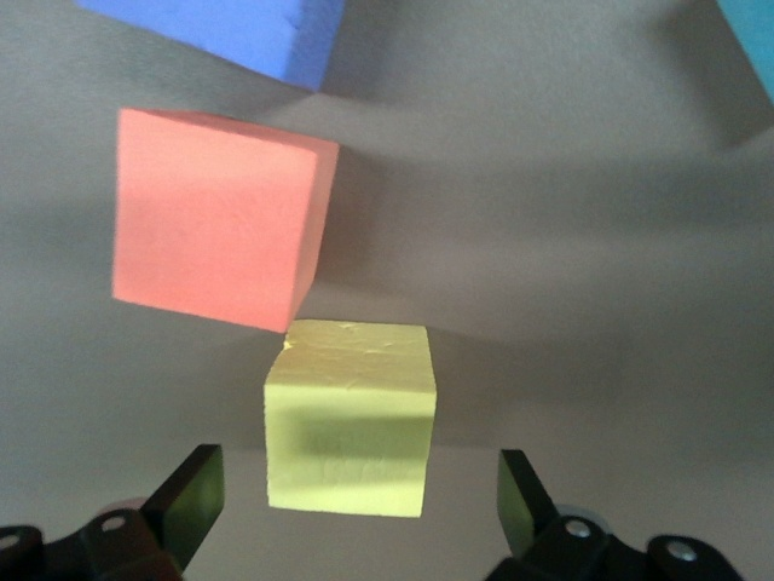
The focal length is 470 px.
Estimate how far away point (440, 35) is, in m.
0.177
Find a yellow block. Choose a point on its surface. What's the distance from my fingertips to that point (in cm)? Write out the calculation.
Where the fingertips would meet: pixel (361, 473), depth: about 16.4 cm
Yellow block: pixel (347, 418), depth: about 16.8 cm
Ahead = object depth - fingertip depth = 16.8 - 16.4 = 0.4 cm
Right of the fingertips: about -0.5 cm
Down from the fingertips: about -1.8 cm
Straight-line distance = sqrt(ahead^2 + right^2 + down^2) = sqrt(0.4^2 + (-0.5)^2 + (-1.8)^2) = 1.9 cm
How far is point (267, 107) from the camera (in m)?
0.187
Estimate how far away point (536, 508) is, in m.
0.116
